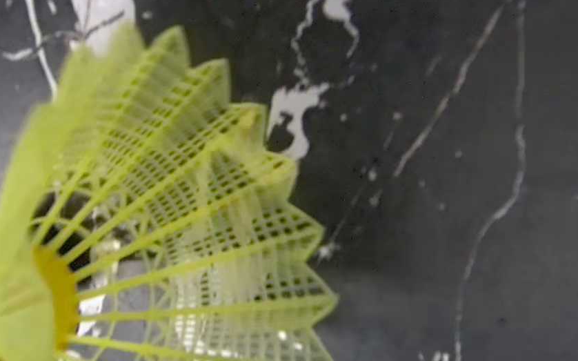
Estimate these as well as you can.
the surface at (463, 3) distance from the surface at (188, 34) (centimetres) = 5.1
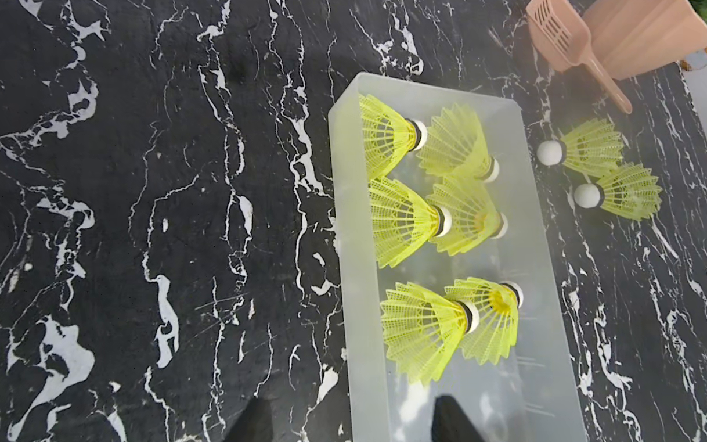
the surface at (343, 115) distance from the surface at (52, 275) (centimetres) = 21.0
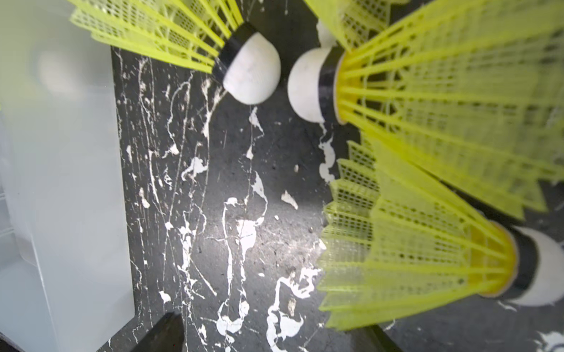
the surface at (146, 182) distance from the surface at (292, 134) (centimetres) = 11.0
